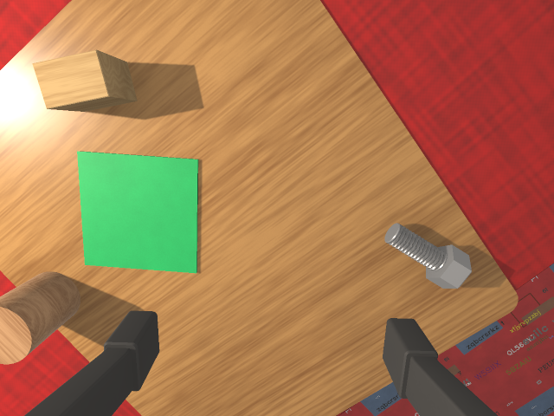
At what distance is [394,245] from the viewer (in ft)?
0.768

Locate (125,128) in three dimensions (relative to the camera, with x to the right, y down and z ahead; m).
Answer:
(-0.104, -0.054, 0.238)

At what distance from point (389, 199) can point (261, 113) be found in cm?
10.6

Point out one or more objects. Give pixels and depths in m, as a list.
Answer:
- cylinder (35, 313): 0.224 m
- bolt (438, 262): 0.232 m
- block (85, 81): 0.195 m
- tile (139, 211): 0.249 m

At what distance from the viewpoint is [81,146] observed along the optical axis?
0.242m

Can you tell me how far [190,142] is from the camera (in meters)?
0.238

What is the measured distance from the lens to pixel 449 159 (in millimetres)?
236

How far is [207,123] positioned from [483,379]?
114.9 cm

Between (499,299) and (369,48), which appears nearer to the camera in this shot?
(369,48)

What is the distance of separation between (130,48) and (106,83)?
44 mm

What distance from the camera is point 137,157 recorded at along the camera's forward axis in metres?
0.240

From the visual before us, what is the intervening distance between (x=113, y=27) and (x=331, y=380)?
0.979 ft

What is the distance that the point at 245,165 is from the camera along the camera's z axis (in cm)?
24.1

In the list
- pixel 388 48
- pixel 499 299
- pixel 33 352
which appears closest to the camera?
pixel 388 48

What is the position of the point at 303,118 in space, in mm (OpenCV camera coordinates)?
(18, -60, 232)

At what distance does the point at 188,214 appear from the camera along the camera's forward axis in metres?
0.248

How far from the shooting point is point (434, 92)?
227mm

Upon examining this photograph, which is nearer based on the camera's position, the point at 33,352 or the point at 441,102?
the point at 441,102
